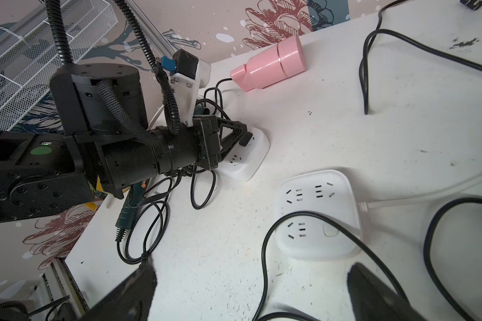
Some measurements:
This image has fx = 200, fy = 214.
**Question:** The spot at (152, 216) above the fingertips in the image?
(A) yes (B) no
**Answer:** A

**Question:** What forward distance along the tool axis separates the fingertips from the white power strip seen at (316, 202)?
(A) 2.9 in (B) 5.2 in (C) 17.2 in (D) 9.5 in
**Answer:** B

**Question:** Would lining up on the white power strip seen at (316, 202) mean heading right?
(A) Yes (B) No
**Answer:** A

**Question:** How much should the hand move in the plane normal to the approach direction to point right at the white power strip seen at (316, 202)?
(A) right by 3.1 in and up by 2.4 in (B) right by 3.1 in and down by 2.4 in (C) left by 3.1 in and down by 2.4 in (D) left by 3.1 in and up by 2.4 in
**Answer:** B

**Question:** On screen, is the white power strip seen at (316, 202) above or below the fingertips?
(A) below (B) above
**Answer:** B

